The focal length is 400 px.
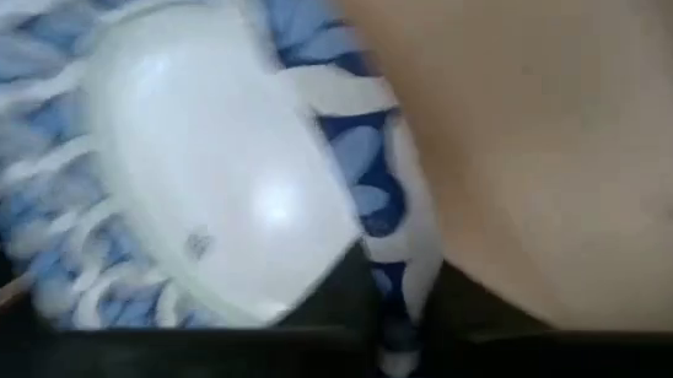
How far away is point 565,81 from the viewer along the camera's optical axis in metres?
0.092

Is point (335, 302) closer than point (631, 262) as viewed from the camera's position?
Yes

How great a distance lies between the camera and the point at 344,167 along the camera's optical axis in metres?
0.082

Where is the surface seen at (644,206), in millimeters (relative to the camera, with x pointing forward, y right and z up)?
(99, 79, -5)

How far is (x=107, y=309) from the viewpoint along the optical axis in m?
0.149

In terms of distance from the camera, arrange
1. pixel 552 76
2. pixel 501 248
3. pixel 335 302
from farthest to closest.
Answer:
pixel 501 248 → pixel 552 76 → pixel 335 302

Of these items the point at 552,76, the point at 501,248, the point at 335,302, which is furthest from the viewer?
the point at 501,248

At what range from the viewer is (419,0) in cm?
9.6

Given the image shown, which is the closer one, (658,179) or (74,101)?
(658,179)

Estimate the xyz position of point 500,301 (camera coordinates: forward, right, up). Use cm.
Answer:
(6.7, 2.8, -1.9)

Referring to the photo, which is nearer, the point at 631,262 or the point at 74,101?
the point at 631,262

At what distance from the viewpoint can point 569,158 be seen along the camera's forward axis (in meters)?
0.101

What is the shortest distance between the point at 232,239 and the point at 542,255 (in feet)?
0.330

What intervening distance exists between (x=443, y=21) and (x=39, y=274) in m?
0.165

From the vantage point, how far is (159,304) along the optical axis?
14.8 cm

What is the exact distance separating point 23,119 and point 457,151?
14.9cm

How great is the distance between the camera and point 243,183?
0.133 m

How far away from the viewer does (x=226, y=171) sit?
0.440 ft

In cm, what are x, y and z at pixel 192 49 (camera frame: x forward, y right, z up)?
(12.4, -4.5, 4.3)

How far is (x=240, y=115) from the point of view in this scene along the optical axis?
5.00 inches

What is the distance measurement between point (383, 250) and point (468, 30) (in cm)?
5.7

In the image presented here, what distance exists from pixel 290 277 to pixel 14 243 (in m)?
0.107

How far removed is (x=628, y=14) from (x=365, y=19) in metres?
0.059
